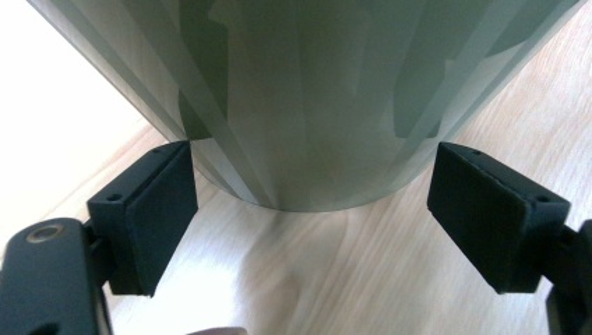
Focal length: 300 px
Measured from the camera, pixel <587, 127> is 152 millimeters away.
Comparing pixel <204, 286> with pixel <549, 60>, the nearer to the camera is pixel <204, 286>.
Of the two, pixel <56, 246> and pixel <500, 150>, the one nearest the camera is pixel <56, 246>.
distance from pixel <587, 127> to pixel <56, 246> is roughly 218 millimeters
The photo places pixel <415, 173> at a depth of 135 millimeters.
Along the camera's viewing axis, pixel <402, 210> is 138 millimeters out.
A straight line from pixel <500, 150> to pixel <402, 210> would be 61 millimeters long.
